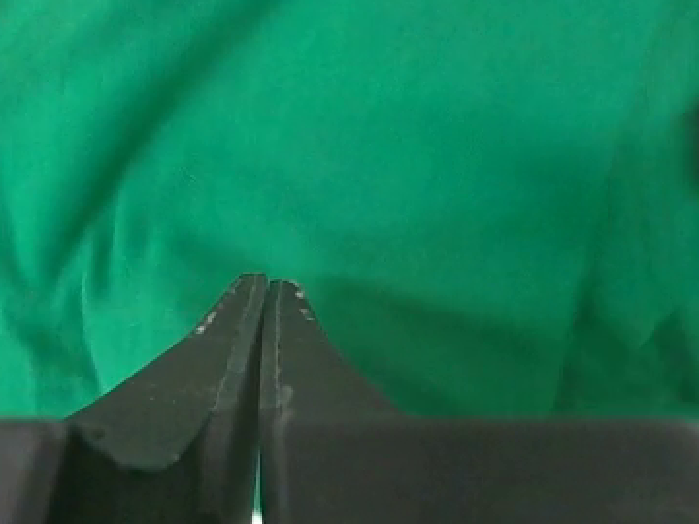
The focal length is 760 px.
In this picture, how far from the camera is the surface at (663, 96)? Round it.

0.15 m

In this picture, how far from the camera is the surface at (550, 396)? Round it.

0.18 m

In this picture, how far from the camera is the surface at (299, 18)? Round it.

0.17 m

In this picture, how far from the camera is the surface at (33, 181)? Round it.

0.20 m

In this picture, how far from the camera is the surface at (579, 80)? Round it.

0.15 m

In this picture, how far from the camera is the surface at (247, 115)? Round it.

0.18 m

